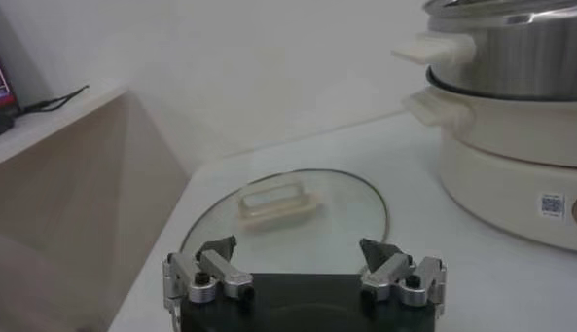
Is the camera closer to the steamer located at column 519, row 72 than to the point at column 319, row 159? yes
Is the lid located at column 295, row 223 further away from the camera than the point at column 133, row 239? no
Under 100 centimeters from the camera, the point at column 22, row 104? yes
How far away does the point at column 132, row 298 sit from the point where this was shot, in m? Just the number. 0.383
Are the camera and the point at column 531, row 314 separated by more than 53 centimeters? no
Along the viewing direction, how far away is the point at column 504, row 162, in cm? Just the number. 28.3
